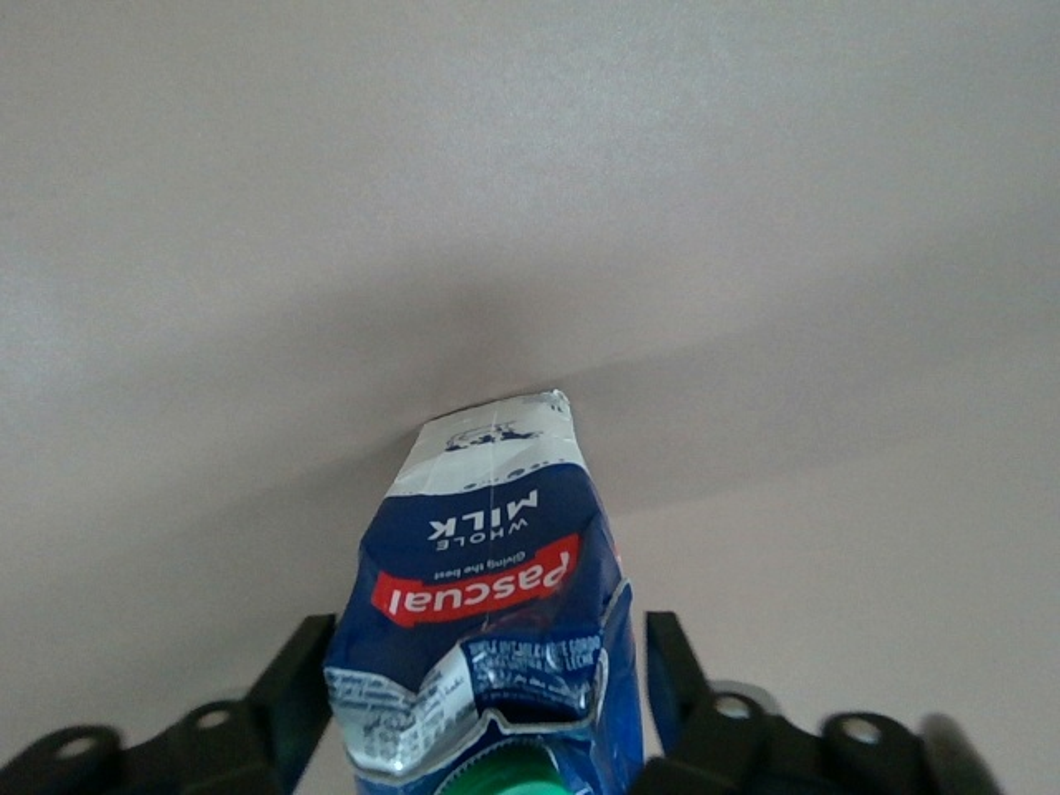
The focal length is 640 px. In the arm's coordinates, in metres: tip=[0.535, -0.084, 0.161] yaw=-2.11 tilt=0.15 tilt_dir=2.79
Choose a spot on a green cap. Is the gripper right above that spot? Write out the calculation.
Green cap: pixel (520, 769)
Going straight down, the gripper lands at: (491, 633)
Error right in the image ≈ 0.006 m
Error up in the image ≈ -0.015 m
Image right, in the arm's axes = (cos(yaw), sin(yaw)) = (cos(-2.11), sin(-2.11)) = (-0.513, -0.858)
Image up, in the arm's axes = (-sin(yaw), cos(yaw)) = (0.858, -0.513)
Move = error right × image right + error up × image up = 0.006 × (-0.513, -0.858) + (-0.015) × (0.858, -0.513) = (-0.016, 0.003) m
Target = tip + move = (0.535, -0.084) + (-0.016, 0.003) = (0.519, -0.081) m
Length of the move = √((-0.016)² + 0.003²) = 0.016 m
Lined up (within 0.02 m)? 0.016 < 0.02, so yes
